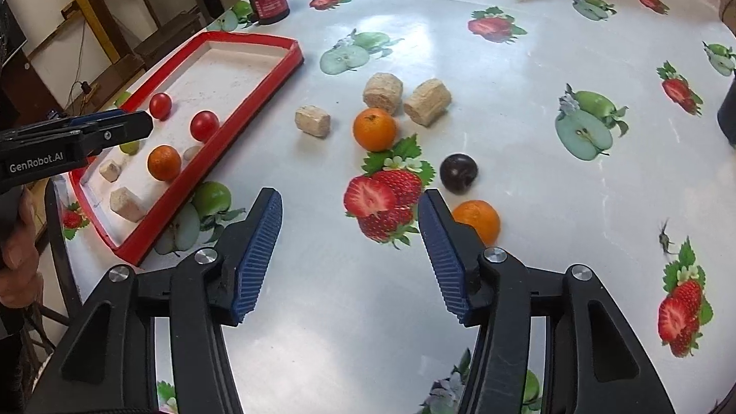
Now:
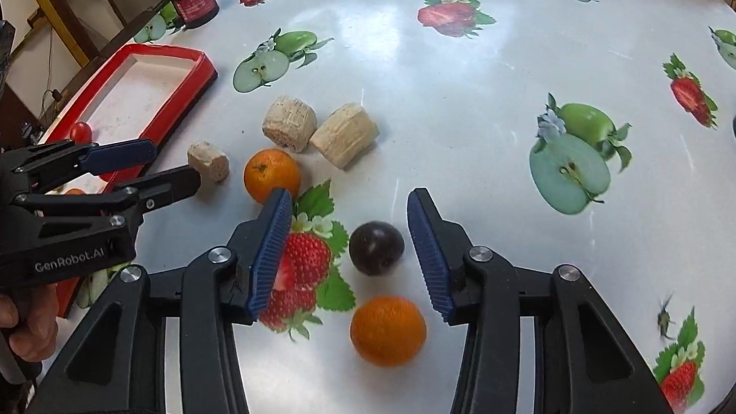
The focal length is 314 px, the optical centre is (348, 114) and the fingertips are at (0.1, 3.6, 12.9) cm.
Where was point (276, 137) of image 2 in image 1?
[374, 102]
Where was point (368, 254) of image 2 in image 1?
[454, 175]
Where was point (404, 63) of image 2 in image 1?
[461, 59]
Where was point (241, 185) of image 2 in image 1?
[347, 135]
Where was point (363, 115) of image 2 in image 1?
[443, 86]
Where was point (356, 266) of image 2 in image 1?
[444, 185]
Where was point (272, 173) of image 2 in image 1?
[380, 122]
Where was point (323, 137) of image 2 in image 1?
[416, 100]
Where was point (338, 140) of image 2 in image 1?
[425, 103]
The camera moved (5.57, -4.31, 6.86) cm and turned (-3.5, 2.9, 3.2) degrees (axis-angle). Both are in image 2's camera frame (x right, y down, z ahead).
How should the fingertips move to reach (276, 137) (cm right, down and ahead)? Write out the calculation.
Match in image 1: (374, 102)
Lens distortion: small
With the camera's turn undone = (374, 102) rotated by (3.5, -2.9, -3.2) degrees = (357, 82)
Disparity in x = 357 - 276 = 81 px
Pixels from centre = 357 - 348 = 9 px
Depth = (focal length * move right - pixels from centre * move ahead) / disparity = (314 * 5.57 - 9 * 6.86) / 81 = (1748.98 - 61.74) / 81 = 1687.24 / 81 = 20.8 cm
Right of the camera = (x - centre x) * depth / focal length = (276 - 348) * 20.8 / 314 = -4.8 cm
Down from the camera = (y - centre y) * depth / focal length = (137 - 114) * 20.8 / 314 = 1.5 cm
From the fingertips = (right, down, depth) - fingertips = (-4.8, 1.5, 20.8) - (0.1, 3.6, 12.9) = (-4.9, -2.1, 7.9) cm
Would the fingertips close on that exact spot? no
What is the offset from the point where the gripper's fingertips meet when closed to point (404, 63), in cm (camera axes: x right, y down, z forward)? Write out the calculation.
Match in image 1: (461, 59)
Lens distortion: too large to triangulate
Depth ≈ 24.7 cm
Right of the camera ≈ 4.5 cm
Down from the camera ≈ -4.2 cm
From the fingertips = (right, down, depth) - fingertips = (4.5, -4.2, 24.7) - (0.1, 3.6, 12.9) = (4.4, -7.8, 11.8) cm
Would the fingertips close on that exact spot? no
